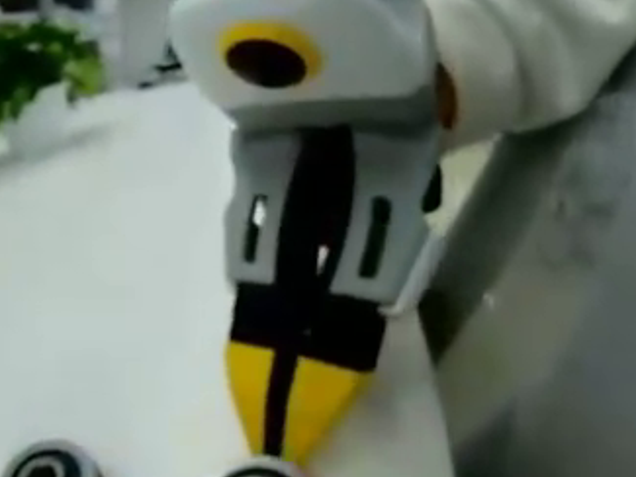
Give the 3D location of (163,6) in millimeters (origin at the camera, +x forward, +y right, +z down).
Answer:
(4203, -1689, -2871)

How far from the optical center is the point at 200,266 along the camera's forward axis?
27.7 cm

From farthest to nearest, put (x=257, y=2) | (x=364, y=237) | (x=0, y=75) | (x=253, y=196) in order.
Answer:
(x=0, y=75) > (x=253, y=196) > (x=364, y=237) > (x=257, y=2)

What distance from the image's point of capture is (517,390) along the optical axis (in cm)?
16.9

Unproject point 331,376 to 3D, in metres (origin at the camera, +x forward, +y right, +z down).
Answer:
(0.126, 0.005, 0.043)

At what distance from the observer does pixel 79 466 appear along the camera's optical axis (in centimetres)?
11.3

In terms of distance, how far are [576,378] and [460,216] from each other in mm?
132

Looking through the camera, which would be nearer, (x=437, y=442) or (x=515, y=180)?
(x=437, y=442)

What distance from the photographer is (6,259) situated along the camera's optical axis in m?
0.289

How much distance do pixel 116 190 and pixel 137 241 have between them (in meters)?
0.156

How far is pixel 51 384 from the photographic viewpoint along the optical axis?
0.170m

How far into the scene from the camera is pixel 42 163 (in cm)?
60.2

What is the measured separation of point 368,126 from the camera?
0.458ft

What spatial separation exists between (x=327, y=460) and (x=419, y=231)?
94 mm

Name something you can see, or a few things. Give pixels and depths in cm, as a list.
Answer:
- leafy plant (16, 67): 54.8 cm

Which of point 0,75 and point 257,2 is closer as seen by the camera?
point 257,2

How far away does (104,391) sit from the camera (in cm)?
17.0

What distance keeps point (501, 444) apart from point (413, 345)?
0.072m
